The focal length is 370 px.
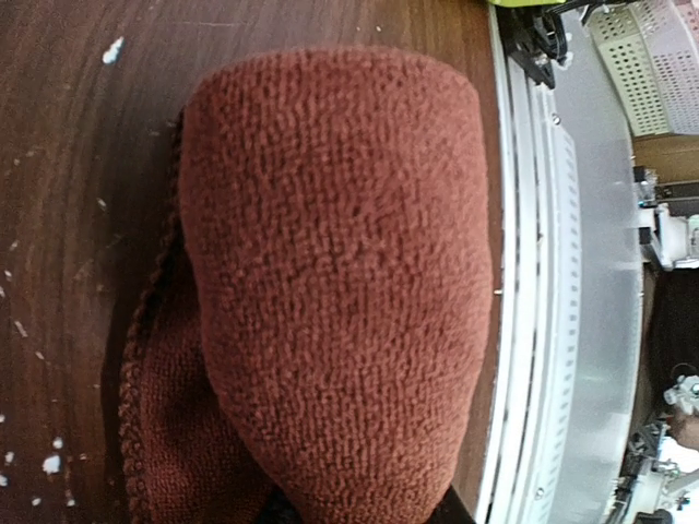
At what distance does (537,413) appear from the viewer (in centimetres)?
21.1

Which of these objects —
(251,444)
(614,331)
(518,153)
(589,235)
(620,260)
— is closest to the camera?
(251,444)

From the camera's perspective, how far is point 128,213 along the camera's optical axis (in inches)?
2.95

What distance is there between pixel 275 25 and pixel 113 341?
105 mm

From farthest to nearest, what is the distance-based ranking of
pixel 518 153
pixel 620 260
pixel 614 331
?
1. pixel 620 260
2. pixel 614 331
3. pixel 518 153

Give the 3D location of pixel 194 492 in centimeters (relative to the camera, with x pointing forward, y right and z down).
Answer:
(6.9, -3.8, 5.1)

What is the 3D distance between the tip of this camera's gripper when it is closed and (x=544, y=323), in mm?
169

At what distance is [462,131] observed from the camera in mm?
51

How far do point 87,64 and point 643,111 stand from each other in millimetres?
764

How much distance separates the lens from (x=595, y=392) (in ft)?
1.026

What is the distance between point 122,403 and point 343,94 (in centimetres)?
7.9

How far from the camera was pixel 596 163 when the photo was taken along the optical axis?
0.326 metres

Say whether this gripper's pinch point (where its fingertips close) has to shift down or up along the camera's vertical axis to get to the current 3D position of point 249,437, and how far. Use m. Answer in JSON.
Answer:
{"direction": "up", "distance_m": 0.026}

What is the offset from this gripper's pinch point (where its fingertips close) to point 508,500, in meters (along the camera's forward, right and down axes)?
(0.100, 0.096, 0.094)

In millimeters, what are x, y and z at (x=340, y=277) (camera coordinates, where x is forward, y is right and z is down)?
(48, -2, 1)

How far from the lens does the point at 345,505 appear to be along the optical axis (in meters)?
0.055

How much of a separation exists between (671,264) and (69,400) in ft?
3.308

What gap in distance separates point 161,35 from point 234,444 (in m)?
0.108

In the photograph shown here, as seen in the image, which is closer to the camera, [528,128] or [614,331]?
[528,128]

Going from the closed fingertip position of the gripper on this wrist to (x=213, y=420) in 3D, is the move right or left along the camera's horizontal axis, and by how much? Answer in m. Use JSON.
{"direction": "left", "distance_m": 0.034}

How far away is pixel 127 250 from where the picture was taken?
0.246 feet

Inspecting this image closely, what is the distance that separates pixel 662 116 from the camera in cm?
47.1

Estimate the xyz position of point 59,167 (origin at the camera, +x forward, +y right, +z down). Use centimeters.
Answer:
(6.3, -6.9, -2.4)

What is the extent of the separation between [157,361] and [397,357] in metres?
0.053

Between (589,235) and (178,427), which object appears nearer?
(178,427)

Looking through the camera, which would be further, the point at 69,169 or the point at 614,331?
the point at 614,331

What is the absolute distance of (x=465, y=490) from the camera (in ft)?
0.532
